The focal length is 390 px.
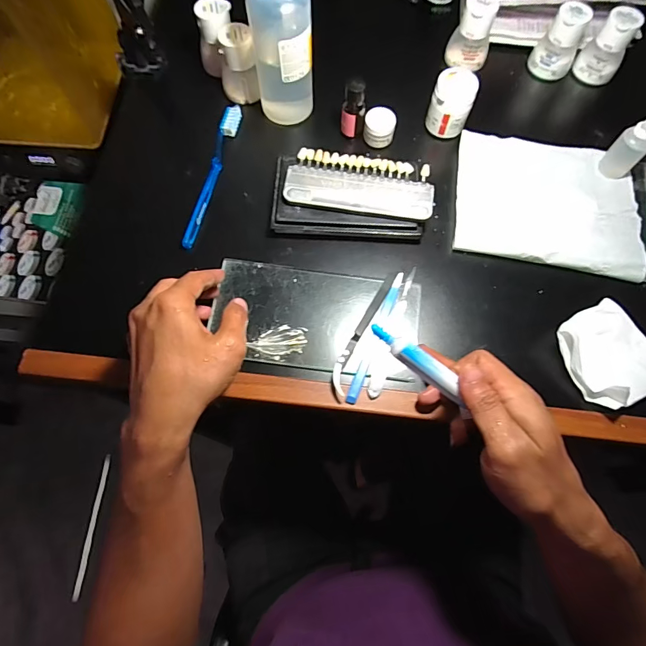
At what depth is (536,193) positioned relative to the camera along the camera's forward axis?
42.7 centimetres

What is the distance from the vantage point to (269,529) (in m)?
0.53

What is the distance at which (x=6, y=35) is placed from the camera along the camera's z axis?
46.2 cm

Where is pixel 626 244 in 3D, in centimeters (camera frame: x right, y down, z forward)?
(31.0, -7.8, 39.7)

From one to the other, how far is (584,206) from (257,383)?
0.39 metres

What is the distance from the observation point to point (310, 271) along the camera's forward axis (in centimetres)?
39.7

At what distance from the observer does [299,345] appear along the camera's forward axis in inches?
14.41

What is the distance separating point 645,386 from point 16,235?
0.85 meters

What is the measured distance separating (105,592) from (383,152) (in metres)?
0.49

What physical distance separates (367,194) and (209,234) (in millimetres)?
170

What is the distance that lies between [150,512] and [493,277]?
1.217 ft

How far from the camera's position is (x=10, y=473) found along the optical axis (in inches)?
42.46

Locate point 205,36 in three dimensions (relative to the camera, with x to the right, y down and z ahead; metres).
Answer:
(-0.132, -0.320, 0.462)

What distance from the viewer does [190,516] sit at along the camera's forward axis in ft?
0.99

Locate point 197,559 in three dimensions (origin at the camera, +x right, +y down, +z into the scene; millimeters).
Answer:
(-106, 200, 314)

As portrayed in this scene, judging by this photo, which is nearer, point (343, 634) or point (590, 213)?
point (343, 634)

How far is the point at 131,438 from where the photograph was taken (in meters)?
0.27

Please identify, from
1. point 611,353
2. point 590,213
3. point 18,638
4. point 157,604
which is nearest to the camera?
point 157,604

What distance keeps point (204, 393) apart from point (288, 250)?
0.625 feet

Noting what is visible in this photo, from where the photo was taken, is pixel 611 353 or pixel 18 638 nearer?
pixel 611 353

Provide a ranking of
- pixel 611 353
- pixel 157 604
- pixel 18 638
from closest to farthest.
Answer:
pixel 157 604
pixel 611 353
pixel 18 638

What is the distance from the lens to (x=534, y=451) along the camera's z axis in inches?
9.29

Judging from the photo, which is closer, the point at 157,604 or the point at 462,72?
the point at 157,604
